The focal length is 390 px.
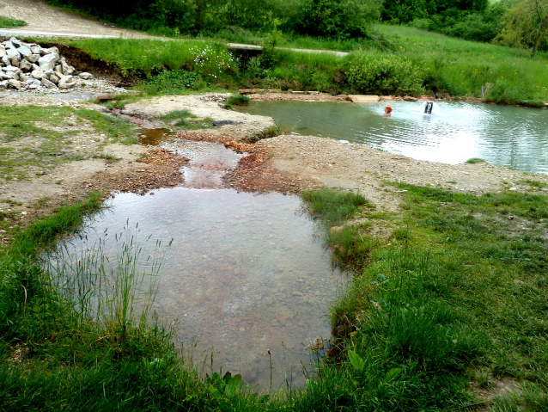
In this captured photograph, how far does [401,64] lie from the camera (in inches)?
909

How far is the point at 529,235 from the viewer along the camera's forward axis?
5441mm

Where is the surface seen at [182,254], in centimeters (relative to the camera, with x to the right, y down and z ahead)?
(-123, 65, 530)

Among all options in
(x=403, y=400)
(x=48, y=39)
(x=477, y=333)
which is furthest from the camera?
(x=48, y=39)

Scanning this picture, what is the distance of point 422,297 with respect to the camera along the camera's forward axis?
12.8 ft

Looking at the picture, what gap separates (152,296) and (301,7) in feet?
91.0

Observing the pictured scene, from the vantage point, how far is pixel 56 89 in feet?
48.6

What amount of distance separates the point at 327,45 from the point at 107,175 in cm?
2365

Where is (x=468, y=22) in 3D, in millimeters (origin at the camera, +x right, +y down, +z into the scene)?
(23018, -21646, 46469)

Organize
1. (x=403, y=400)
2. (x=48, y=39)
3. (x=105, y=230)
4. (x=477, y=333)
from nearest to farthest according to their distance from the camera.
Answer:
(x=403, y=400)
(x=477, y=333)
(x=105, y=230)
(x=48, y=39)

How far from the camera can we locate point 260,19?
88.4 ft

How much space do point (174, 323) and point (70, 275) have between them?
1.47 meters

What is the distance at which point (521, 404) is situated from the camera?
276 cm

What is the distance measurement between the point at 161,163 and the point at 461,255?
617cm

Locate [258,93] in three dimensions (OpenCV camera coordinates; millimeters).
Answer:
(-812, -5748, 20062)

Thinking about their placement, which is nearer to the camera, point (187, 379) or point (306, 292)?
point (187, 379)

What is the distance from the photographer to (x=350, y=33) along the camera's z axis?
2864 centimetres

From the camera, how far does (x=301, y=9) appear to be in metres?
27.6

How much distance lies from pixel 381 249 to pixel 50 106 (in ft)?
33.8

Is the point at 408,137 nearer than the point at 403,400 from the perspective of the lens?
No

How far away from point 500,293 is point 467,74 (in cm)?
2648

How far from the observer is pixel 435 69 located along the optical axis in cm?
2548

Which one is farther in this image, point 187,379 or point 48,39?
point 48,39
